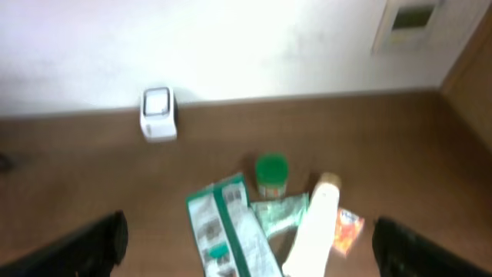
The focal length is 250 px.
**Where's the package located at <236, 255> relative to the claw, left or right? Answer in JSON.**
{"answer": "left"}

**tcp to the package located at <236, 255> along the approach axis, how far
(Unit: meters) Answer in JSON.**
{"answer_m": 0.252}

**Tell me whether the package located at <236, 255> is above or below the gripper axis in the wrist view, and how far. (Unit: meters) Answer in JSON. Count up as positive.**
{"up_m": -0.312}

